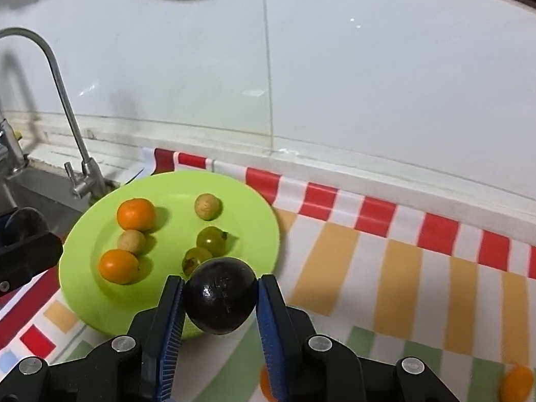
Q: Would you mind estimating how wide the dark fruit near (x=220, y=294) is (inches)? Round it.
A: 1 in
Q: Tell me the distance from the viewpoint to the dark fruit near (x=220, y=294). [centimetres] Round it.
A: 11 cm
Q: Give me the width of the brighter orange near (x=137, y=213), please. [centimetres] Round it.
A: 4 cm
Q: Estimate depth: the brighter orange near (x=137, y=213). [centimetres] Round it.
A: 30 cm
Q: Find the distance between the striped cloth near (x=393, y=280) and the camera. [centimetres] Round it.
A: 25 cm
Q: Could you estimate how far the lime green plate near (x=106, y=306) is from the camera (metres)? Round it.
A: 0.25 m
